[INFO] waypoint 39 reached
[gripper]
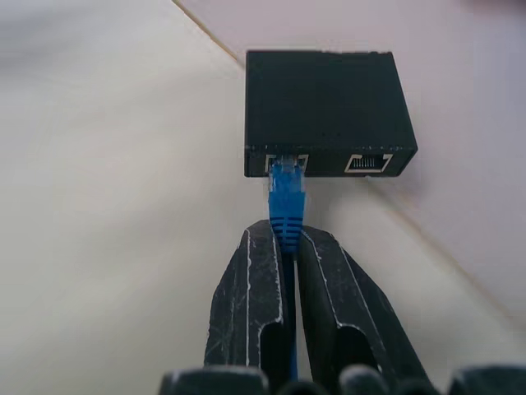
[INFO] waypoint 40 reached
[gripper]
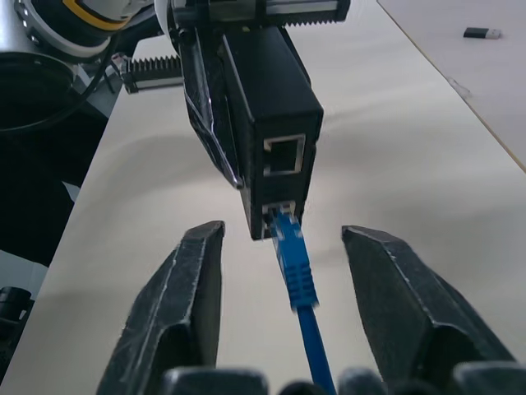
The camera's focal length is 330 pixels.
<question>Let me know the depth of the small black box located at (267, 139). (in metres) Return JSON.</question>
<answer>{"value_m": 0.092}</answer>
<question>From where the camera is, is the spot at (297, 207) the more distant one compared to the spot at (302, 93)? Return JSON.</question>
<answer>{"value": true}</answer>
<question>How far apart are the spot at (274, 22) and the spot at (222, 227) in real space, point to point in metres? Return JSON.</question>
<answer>{"value_m": 0.078}</answer>
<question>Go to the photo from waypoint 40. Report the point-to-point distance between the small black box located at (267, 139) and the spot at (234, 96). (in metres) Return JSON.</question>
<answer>{"value_m": 0.021}</answer>
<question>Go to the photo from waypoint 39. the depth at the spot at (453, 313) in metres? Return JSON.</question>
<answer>{"value_m": 0.116}</answer>
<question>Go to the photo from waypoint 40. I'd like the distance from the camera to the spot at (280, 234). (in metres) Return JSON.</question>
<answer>{"value_m": 0.110}</answer>
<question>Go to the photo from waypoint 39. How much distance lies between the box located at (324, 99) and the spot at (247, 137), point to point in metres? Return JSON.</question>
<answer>{"value_m": 0.030}</answer>
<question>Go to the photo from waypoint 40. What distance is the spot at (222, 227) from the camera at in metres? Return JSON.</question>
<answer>{"value_m": 0.106}</answer>
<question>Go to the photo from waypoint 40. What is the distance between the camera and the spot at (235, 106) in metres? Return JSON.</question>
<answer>{"value_m": 0.104}</answer>
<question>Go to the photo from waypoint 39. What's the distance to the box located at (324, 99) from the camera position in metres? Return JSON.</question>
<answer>{"value_m": 0.107}</answer>
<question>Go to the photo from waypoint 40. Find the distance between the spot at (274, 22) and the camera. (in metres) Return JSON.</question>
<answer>{"value_m": 0.120}</answer>
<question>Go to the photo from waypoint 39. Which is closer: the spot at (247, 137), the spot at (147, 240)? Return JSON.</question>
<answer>{"value": "spot at (247, 137)"}</answer>
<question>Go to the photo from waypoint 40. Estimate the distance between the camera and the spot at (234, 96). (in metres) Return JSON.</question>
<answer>{"value_m": 0.102}</answer>
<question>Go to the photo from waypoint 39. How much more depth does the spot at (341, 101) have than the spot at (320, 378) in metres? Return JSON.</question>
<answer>{"value_m": 0.042}</answer>
